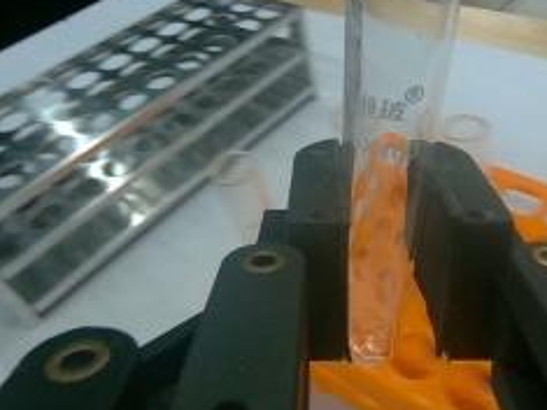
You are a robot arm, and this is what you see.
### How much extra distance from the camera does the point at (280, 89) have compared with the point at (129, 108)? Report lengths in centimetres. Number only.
7

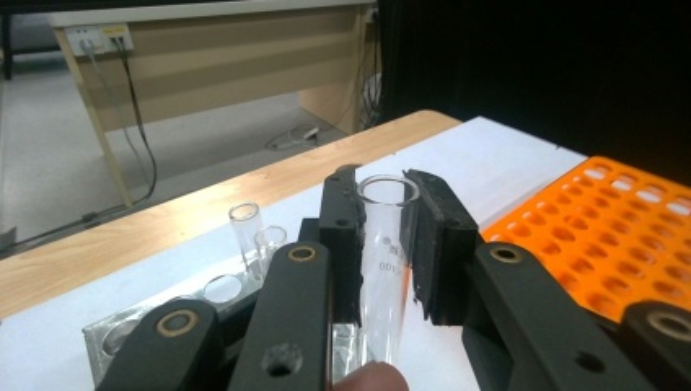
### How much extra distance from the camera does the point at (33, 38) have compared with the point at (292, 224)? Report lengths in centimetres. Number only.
254

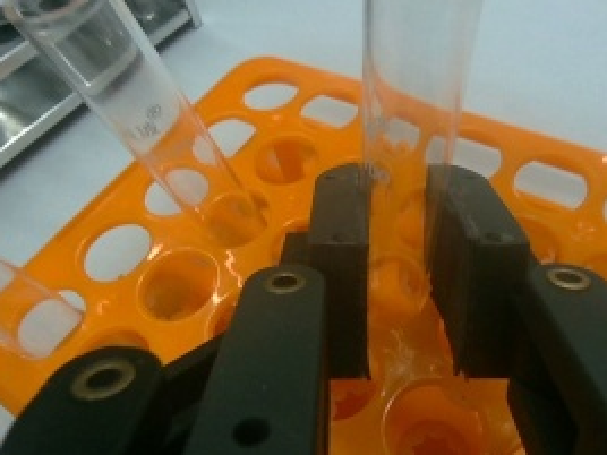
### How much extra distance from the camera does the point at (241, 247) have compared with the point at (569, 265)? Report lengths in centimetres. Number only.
5

